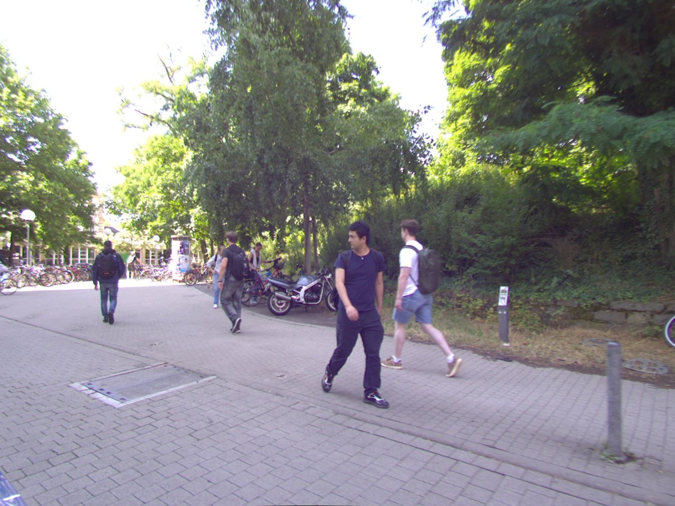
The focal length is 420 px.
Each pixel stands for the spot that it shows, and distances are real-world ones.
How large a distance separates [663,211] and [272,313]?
289 inches

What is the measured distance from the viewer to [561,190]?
8158 millimetres

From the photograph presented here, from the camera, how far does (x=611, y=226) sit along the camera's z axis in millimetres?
8384

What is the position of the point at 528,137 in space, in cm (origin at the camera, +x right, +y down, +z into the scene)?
(232, -138, 531)

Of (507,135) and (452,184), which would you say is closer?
(507,135)

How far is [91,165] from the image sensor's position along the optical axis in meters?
46.1

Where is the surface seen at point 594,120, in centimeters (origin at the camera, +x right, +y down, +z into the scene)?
(272, -137, 466)

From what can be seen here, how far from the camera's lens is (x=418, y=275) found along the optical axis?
4.97 meters

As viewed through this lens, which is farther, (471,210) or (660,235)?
(471,210)

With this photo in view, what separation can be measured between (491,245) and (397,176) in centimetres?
267

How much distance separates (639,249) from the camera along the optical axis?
7.47m

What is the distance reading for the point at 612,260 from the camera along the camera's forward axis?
24.8 ft

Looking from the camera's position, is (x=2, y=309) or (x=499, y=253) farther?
(x=2, y=309)

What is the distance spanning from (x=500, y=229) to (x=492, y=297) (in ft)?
5.46

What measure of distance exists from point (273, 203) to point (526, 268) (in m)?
6.85

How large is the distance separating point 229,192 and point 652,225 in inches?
347

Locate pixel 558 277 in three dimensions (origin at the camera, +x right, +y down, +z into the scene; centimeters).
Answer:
(374, 40, 741)

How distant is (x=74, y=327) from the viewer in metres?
8.16

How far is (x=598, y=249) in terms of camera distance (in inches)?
310

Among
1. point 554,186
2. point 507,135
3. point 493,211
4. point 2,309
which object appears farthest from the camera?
point 2,309

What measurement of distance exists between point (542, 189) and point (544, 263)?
1410 mm

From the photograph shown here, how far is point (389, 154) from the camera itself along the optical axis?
428 inches

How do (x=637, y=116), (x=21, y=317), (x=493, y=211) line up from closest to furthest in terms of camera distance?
(x=637, y=116), (x=493, y=211), (x=21, y=317)
